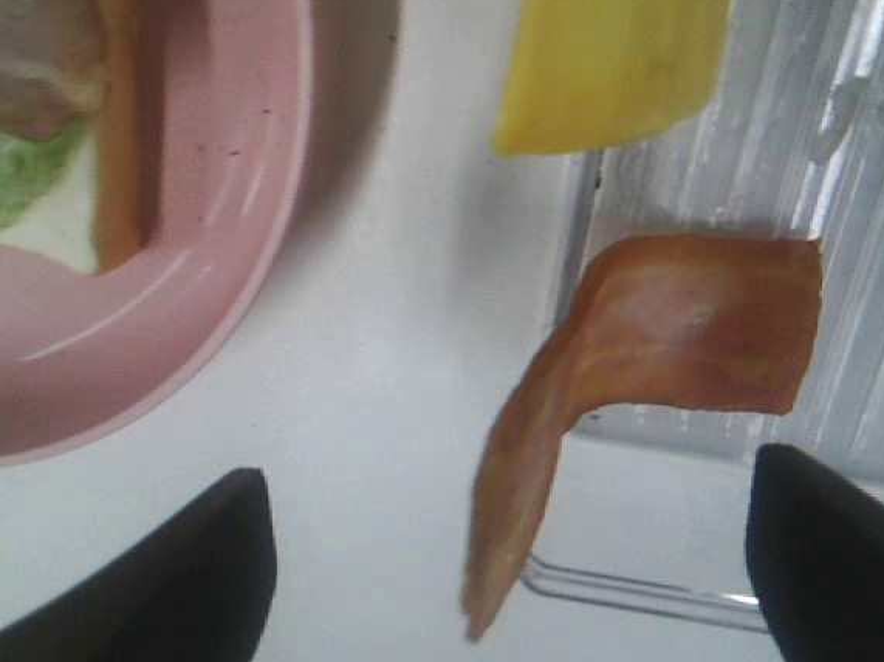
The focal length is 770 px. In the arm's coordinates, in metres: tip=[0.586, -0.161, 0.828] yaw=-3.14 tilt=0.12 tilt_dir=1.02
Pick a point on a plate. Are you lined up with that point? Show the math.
Plate: at (98, 348)
Going straight down, the gripper lands at: (496, 513)
Offset right in the image ~ -0.103 m
Offset up in the image ~ -0.017 m (as if seen from straight overhead; perspective puts the point's pixel above the landing spot)
Image right, in the arm's axes = (cos(yaw), sin(yaw)) = (cos(-3.14), sin(-3.14)) = (-1.000, -0.002)
Image up, in the arm's axes = (-sin(yaw), cos(yaw)) = (0.002, -1.000)
Move = offset right * image right + offset up * image up = -0.103 * (-1.000, -0.002) + (-0.017) * (0.002, -1.000) = (0.103, 0.017) m
Target = tip + move = (0.586, -0.161) + (0.103, 0.017) = (0.689, -0.144) m
Distance to move = sqrt(0.103**2 + 0.017**2) = 0.104 m
Lined up (within 0.02 m)? 0.104 >= 0.02, so no
